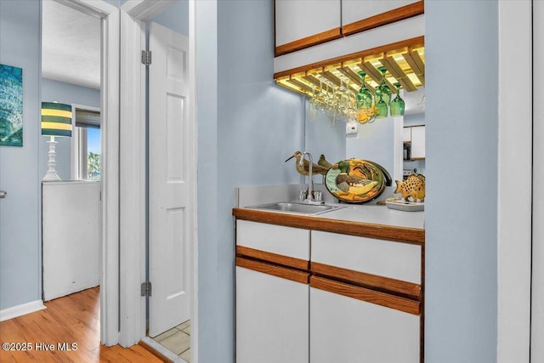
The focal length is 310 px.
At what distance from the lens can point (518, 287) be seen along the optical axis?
2.19 feet

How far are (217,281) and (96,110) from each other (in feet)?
16.0

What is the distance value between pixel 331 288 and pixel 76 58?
419cm

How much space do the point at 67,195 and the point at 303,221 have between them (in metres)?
2.29

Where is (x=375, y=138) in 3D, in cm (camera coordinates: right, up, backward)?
(57, 24, -169)

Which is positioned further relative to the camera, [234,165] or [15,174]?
[15,174]

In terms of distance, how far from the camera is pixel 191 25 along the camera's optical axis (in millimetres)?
1431

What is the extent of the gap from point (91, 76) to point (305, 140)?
3962 mm

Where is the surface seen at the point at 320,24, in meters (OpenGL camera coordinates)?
(0.24, 0.76, -1.48)

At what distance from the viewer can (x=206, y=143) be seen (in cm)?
140

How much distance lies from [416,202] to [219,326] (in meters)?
1.05

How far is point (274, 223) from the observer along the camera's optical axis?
128cm

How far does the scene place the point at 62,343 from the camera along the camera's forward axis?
1840 mm

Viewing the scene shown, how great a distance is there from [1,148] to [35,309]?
3.89ft

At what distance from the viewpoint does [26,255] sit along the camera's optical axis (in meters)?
2.24

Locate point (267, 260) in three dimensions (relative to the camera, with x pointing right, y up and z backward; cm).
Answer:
(-2, -34, -132)

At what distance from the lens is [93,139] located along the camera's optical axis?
17.8 feet

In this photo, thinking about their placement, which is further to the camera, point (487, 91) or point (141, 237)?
point (141, 237)

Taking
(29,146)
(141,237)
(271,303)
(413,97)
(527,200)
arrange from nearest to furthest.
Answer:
(527,200) → (271,303) → (413,97) → (141,237) → (29,146)

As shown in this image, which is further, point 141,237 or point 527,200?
point 141,237

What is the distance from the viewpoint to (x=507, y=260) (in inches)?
26.8

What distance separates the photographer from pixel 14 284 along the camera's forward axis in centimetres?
217

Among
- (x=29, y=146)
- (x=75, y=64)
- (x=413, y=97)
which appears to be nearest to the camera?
(x=413, y=97)
